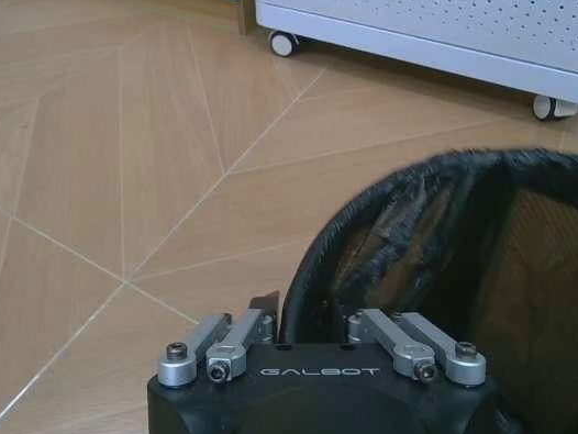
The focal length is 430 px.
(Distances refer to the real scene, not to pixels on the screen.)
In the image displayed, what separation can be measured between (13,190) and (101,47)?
387 millimetres

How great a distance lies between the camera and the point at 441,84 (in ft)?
2.397

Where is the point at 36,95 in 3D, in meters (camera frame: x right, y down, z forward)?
(-0.439, -0.212, 0.738)

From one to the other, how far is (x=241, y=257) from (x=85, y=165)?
289mm

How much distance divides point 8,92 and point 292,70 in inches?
19.80

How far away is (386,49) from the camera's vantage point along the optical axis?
680 mm

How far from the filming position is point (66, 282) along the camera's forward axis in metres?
0.491

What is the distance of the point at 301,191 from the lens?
579mm

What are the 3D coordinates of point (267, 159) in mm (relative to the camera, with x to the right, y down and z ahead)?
(-31, -82, 620)

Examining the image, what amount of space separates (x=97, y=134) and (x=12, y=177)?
0.133 meters

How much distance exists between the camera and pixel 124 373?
0.423m

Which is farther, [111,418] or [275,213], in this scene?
[275,213]

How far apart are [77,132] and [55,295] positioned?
0.974 feet

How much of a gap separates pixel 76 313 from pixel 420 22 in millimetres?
594

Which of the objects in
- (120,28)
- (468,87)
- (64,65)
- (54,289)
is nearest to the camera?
(54,289)

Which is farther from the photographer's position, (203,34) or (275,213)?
(203,34)

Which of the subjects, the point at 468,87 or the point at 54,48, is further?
the point at 54,48

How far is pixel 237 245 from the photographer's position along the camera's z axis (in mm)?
523

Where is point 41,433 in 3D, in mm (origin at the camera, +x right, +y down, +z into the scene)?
(-224, 195, 389)

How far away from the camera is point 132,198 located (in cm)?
57.5

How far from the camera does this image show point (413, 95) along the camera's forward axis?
71.5 cm

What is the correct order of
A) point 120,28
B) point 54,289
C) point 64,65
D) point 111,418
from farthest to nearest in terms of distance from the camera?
point 120,28, point 64,65, point 54,289, point 111,418

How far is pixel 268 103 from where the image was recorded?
0.706 metres
